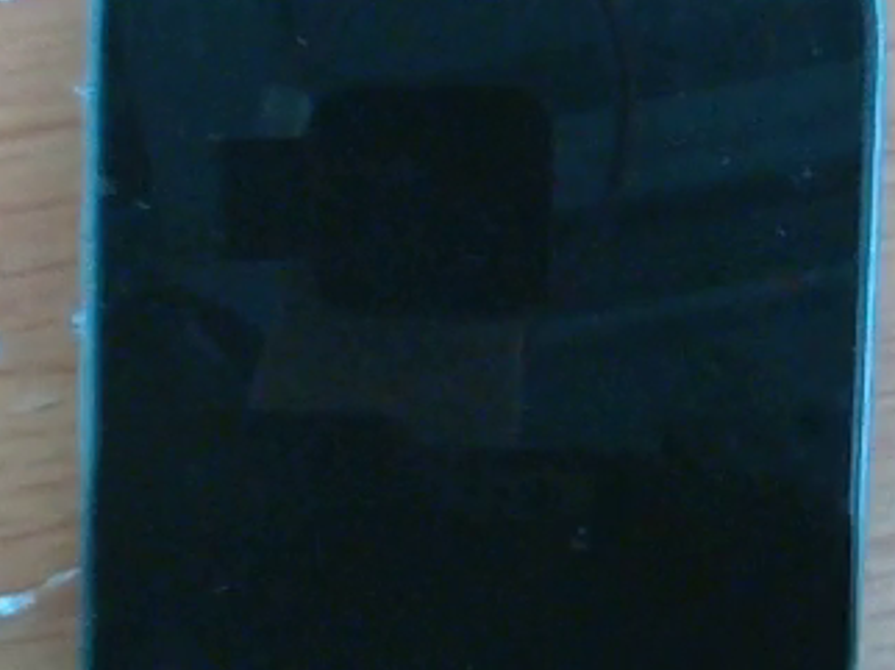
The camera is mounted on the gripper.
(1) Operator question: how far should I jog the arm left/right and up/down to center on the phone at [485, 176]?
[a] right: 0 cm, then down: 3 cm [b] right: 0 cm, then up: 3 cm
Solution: b
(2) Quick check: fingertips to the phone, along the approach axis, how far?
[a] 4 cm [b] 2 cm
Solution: b
